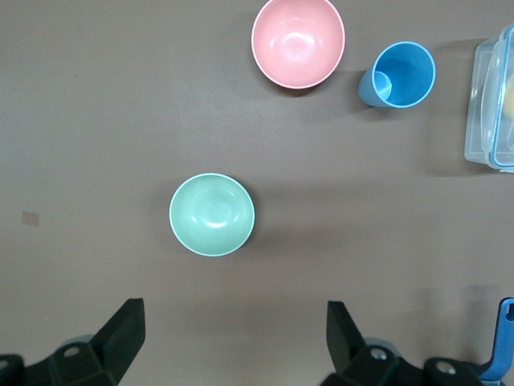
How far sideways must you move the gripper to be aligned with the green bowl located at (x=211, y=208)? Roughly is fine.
7 centimeters to the left
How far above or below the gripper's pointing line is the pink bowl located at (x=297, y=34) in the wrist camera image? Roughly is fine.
27 centimeters up
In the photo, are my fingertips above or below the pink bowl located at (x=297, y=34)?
below
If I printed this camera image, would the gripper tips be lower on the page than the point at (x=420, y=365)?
no
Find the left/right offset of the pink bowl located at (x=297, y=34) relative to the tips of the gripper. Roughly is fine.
7 centimeters to the right
